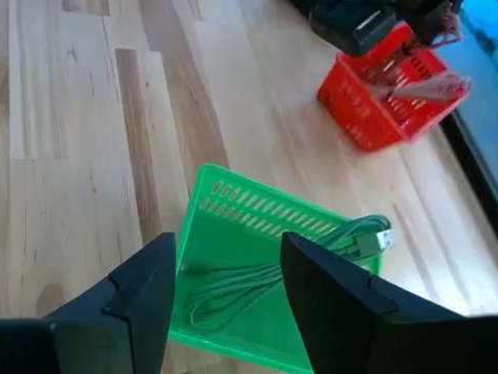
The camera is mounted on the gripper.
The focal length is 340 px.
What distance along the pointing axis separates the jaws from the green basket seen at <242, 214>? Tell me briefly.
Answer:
Something like 0.145 m.
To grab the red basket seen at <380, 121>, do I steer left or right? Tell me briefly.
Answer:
Easy: right.
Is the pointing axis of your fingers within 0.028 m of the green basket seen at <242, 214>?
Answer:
no
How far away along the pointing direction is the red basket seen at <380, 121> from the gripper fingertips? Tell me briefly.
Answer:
0.232 m along the approach axis.
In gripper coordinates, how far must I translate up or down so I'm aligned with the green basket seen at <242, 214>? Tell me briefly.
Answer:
The gripper should go 0.057 m down.
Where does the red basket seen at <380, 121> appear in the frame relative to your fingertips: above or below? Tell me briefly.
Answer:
The red basket seen at <380, 121> appears above the fingertips in the frame.
